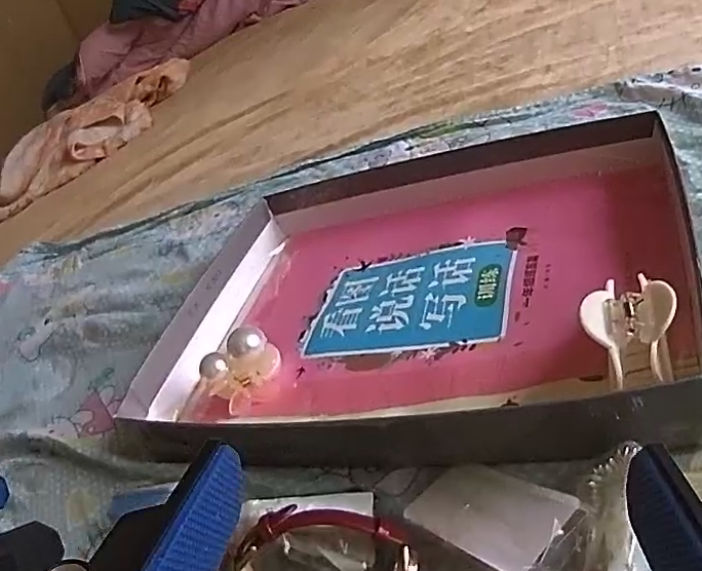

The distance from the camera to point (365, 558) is twenty-four centimetres.
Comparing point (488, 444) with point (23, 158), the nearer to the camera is point (488, 444).
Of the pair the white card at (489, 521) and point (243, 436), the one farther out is point (243, 436).
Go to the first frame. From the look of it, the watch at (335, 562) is twenty-four centimetres from the camera.
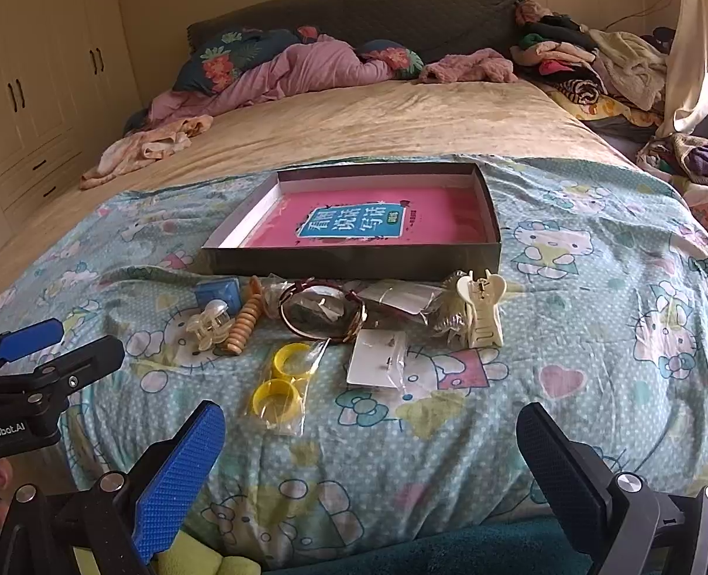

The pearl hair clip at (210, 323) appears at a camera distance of thirty centimetres.
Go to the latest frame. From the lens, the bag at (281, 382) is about twenty-six centimetres away.
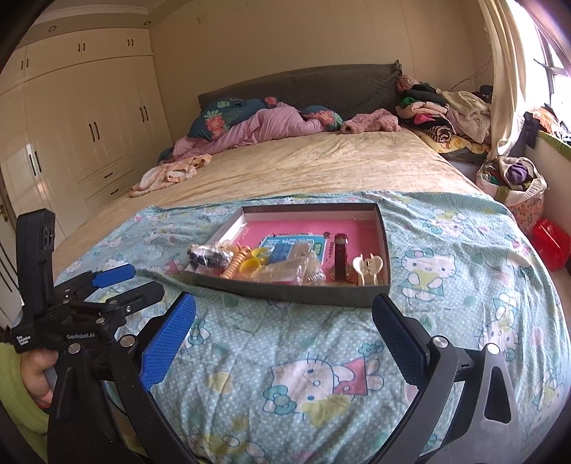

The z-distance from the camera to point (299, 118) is one hundred forty-five centimetres.
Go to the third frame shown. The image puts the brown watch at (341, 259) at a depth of twenty-six centimetres.
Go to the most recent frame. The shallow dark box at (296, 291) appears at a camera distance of twenty-seven centimetres.
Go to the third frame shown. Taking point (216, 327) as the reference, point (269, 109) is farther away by one hundred eighteen centimetres.
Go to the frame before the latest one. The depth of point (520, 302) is twenty-nine centimetres.
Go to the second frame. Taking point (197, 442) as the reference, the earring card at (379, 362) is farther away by seventeen centimetres.
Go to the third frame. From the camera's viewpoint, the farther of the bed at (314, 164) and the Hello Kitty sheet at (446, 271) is the bed.
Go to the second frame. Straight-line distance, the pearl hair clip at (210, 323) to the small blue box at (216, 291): three centimetres.
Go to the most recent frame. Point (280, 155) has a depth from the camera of one hundred three centimetres.
